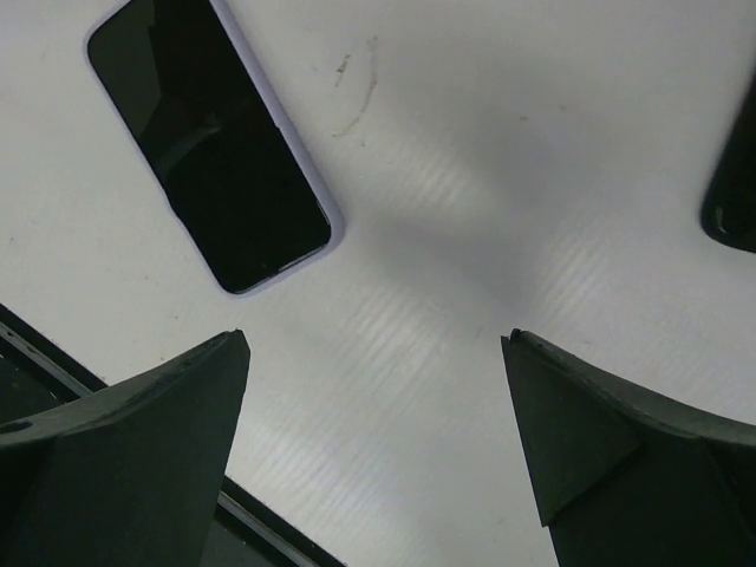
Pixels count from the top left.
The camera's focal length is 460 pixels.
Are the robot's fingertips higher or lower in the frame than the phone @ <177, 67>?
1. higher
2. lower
2. lower
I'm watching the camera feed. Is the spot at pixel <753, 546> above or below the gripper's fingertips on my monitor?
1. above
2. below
2. below
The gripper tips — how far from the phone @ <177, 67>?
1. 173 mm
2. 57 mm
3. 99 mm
1. 173 mm
